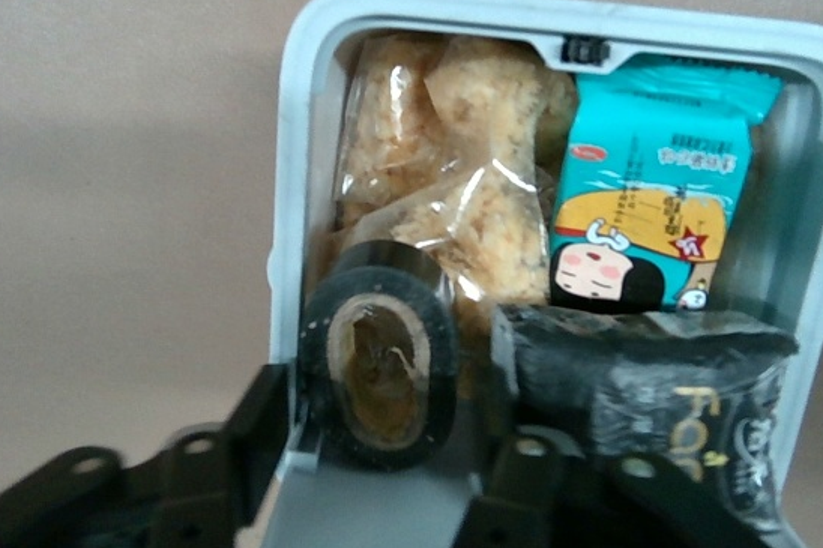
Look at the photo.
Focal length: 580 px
> the black tape roll at pixel [379, 337], width
Use millimetres.
39 millimetres
> What would the black tape roll at pixel [379, 337] measure tip to tip (millimetres)?
58 millimetres
> What's the distance between the teal snack packet at pixel [660, 138] and the black tape roll at pixel [379, 337] (millimetres)?
91 millimetres
